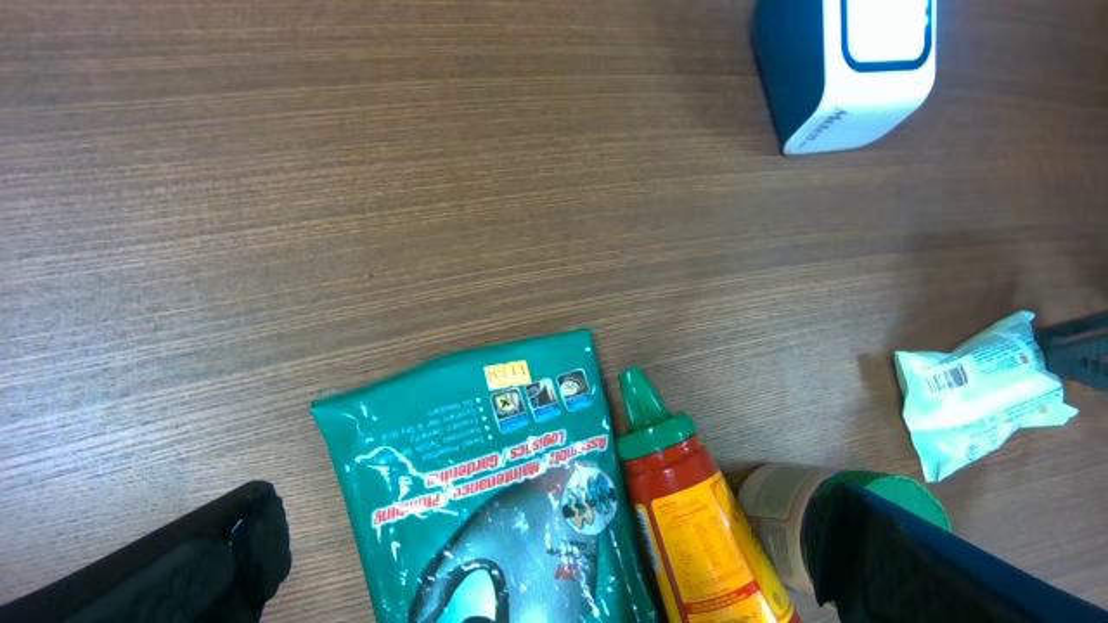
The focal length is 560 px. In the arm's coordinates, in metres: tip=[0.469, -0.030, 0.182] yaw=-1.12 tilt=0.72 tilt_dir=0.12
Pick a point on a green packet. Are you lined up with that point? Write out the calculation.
Green packet: at (471, 443)
Spot straight below the gripper: (452, 463)
Error right in the image ≈ 0.009 m
Error up in the image ≈ 0.009 m
Image right, in the arm's axes = (cos(yaw), sin(yaw)) = (cos(-1.12), sin(-1.12)) = (0.436, -0.900)
Image up, in the arm's axes = (-sin(yaw), cos(yaw)) = (0.900, 0.436)
Move = error right · image right + error up · image up = 0.009 · (0.436, -0.900) + 0.009 · (0.900, 0.436) = (0.012, -0.004) m
Target = tip + move = (0.469, -0.030) + (0.012, -0.004) = (0.481, -0.034) m
Distance to move = √(0.012² + (-0.004)²) = 0.013 m
Lined up (within 0.02 m)? 0.013 < 0.02, so yes
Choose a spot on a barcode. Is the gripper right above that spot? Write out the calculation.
Barcode: at (944, 381)
Spot straight below the gripper: (452, 463)
Error right in the image ≈ 0.308 m
Error up in the image ≈ 0.047 m
Image right, in the arm's axes = (cos(yaw), sin(yaw)) = (cos(-1.12), sin(-1.12)) = (0.436, -0.900)
Image up, in the arm's axes = (-sin(yaw), cos(yaw)) = (0.900, 0.436)
Move = error right · image right + error up · image up = 0.308 · (0.436, -0.900) + 0.047 · (0.900, 0.436) = (0.177, -0.257) m
Target = tip + move = (0.469, -0.030) + (0.177, -0.257) = (0.646, -0.287) m
Distance to move = √(0.177² + (-0.257)²) = 0.312 m
Lined up (within 0.02 m)? 0.312 ≥ 0.02, so no
